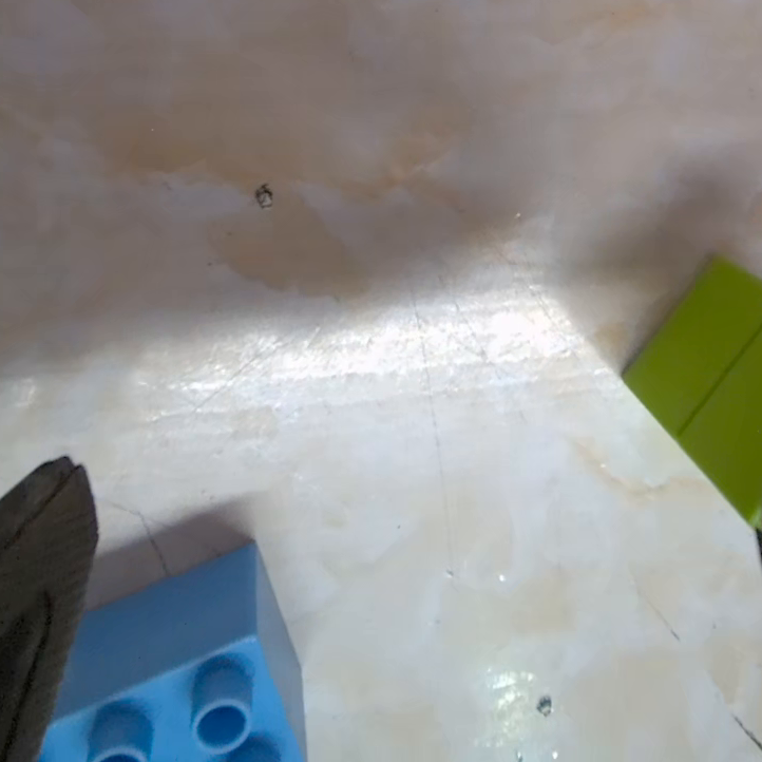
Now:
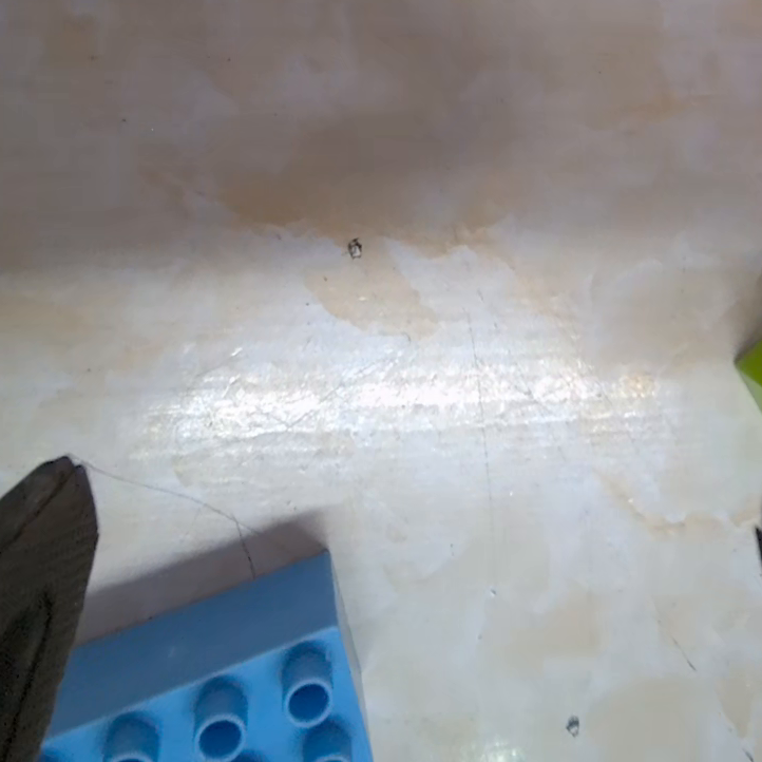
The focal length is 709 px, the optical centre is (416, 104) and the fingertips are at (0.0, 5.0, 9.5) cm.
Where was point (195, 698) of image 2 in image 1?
[90, 726]
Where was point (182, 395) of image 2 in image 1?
[63, 377]
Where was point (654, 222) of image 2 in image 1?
[625, 150]
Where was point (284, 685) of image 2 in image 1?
[194, 707]
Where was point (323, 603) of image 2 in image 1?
[246, 604]
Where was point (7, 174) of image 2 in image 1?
out of view
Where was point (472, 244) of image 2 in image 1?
[407, 185]
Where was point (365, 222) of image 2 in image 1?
[275, 164]
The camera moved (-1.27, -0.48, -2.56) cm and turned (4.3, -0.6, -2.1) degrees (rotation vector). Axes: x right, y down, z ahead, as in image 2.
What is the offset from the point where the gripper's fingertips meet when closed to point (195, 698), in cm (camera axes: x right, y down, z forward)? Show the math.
Match in image 1: (90, 726)
Lens distortion: small
Without the rotation = (90, 726) rotated by (-4.3, 0.6, 2.1) degrees = (51, 810)
Shift in x = 51 - 195 = -144 px
Pixels from centre = 51 - 416 = -365 px
Depth = (focal length * move right - pixels from centre * move ahead) / shift = (709 * (-1.27) - (-365) * (-2.56)) / (-144) = (-900.43 - 934.4) / (-144) = -1834.83 / (-144) = 12.7 cm
Right of the camera ~ -4.0 cm
Down from the camera ~ 10.0 cm
Offset = (right, down, depth) - fingertips = (-4.0, 10.0, 12.7) - (0.0, 5.0, 9.5) = (-4.0, 5.0, 3.2) cm
Between the fingers? no
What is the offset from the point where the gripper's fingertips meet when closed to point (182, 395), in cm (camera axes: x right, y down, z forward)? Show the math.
Match in image 1: (63, 377)
Lens distortion: small
Without the rotation = (63, 377) rotated by (-4.3, 0.6, 2.1) degrees = (50, 425)
Shift in x = 50 - 182 = -132 px
Pixels from centre = 50 - 416 = -366 px
Depth = (focal length * move right - pixels from centre * move ahead) / shift = (709 * (-1.27) - (-366) * (-2.56)) / (-132) = (-900.43 - 936.96) / (-132) = -1837.39 / (-132) = 13.9 cm
Right of the camera ~ -4.6 cm
Down from the camera ~ 5.4 cm
Offset = (right, down, depth) - fingertips = (-4.6, 5.4, 13.9) - (0.0, 5.0, 9.5) = (-4.6, 0.4, 4.4) cm
Between the fingers? no
